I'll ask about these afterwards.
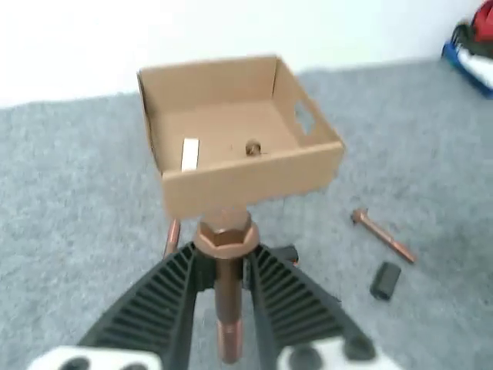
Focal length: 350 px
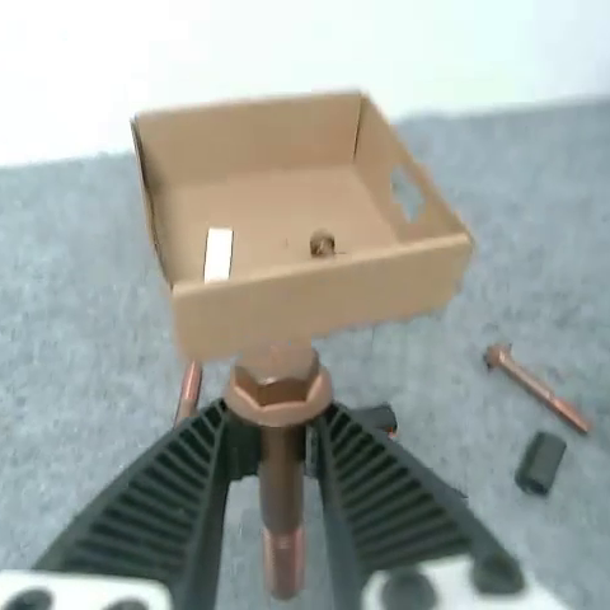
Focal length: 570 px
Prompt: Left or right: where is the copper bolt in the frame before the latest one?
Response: Right

